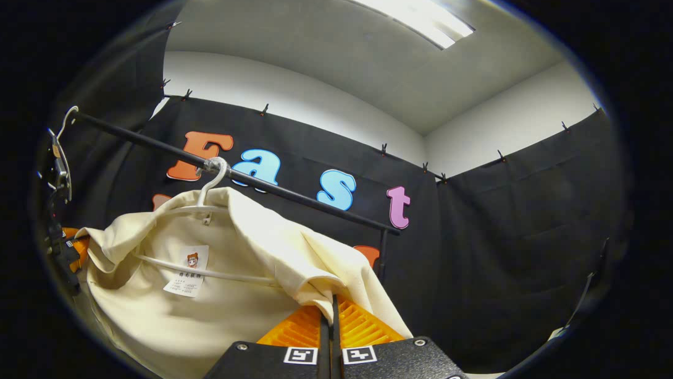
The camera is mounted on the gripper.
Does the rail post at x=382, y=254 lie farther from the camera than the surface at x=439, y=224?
no

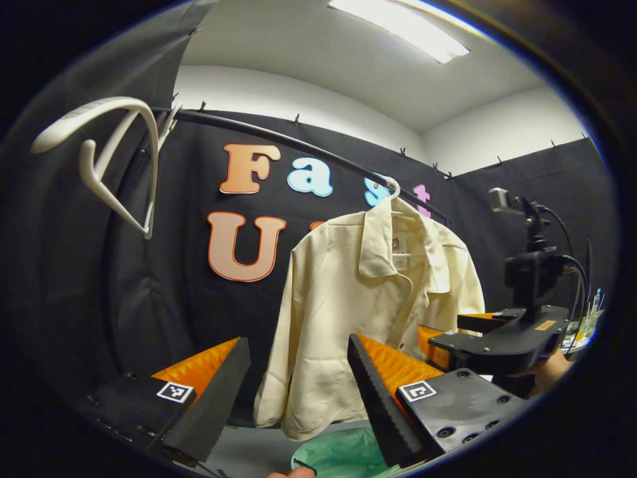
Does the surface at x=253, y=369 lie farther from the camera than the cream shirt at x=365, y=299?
yes

